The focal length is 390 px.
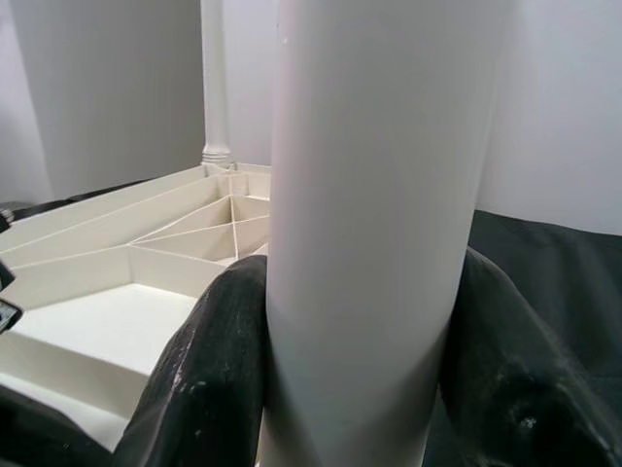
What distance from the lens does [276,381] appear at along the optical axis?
0.225ft

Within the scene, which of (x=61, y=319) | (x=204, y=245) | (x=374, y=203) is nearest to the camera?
(x=374, y=203)

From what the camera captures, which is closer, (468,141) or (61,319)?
(468,141)

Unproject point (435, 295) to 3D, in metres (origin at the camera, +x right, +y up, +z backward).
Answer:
(0.019, -0.011, -0.061)

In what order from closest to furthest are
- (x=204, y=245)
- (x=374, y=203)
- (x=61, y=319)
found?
(x=374, y=203), (x=61, y=319), (x=204, y=245)

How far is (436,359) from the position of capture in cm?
6.7

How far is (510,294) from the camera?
6.5cm

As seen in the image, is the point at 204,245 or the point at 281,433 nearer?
the point at 281,433

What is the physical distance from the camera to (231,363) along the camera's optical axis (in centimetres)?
5.7

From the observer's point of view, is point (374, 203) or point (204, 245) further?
point (204, 245)

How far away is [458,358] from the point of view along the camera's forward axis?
65 millimetres

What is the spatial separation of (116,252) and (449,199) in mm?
276

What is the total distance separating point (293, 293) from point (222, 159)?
0.58 m

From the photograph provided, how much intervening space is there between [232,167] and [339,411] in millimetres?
544

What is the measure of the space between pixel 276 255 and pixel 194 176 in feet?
1.76

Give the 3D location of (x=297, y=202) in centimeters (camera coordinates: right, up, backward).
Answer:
(-0.2, 0.4, -6.0)

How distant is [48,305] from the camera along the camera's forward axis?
25.4 cm

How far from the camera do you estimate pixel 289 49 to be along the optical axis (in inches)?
2.32

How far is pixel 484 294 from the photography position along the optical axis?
0.07m

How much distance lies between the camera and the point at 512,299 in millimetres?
64

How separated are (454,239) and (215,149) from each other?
0.59 m

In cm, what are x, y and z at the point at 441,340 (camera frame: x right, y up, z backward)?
(2.2, -1.9, -6.6)

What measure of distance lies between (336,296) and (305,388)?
0.059 feet
